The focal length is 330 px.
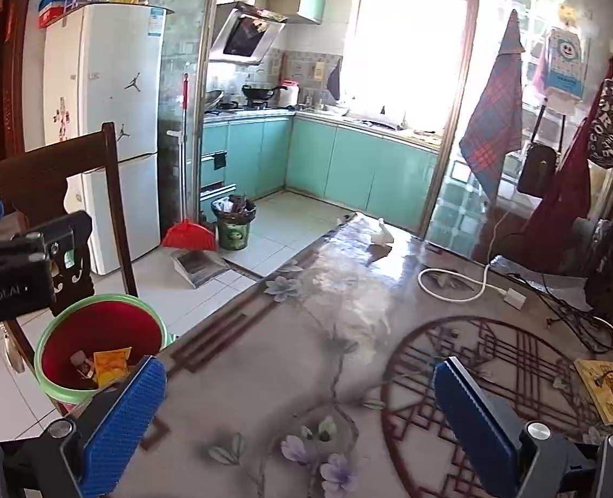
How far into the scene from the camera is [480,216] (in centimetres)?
114.4

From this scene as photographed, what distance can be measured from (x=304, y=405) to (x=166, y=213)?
72.93 inches

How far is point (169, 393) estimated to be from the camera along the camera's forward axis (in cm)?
31.6

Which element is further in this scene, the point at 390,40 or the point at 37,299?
the point at 390,40

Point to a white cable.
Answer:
(455,282)

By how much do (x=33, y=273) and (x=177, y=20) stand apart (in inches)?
77.93

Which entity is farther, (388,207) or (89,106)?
(388,207)

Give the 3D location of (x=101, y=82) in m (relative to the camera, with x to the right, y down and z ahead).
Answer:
(-0.941, -0.792, 1.181)

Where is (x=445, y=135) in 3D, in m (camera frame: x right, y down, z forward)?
(0.506, -0.420, 1.088)

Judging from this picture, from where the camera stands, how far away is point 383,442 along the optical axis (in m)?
0.301

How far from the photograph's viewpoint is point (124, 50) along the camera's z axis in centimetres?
120.8

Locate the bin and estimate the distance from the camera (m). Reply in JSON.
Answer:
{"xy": [54, 336], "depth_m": 0.446}

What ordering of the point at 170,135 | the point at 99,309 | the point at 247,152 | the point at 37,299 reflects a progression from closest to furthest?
the point at 37,299, the point at 99,309, the point at 170,135, the point at 247,152

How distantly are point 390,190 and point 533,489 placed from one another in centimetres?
278.7

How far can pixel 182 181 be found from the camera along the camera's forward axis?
1.724 meters

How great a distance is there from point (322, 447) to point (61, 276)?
0.653m

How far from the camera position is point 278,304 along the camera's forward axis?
48.4cm

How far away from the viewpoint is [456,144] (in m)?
1.086

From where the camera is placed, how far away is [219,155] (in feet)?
7.218

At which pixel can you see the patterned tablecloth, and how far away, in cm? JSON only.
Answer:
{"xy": [288, 336], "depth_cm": 42.9}
